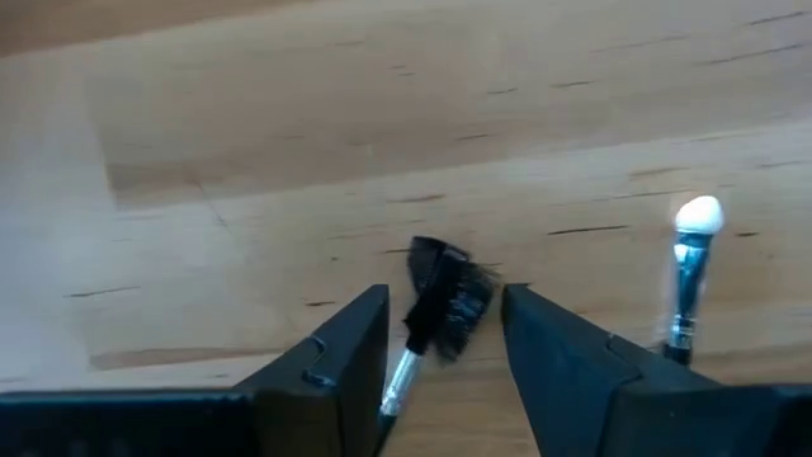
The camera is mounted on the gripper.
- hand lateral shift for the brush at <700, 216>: 6.0 centimeters to the right.
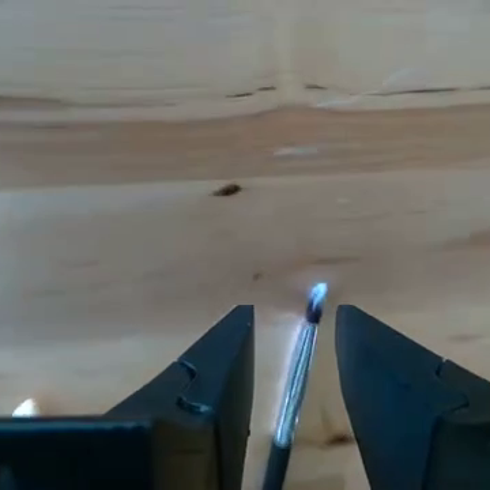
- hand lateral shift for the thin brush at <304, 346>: 0.3 centimeters to the right.
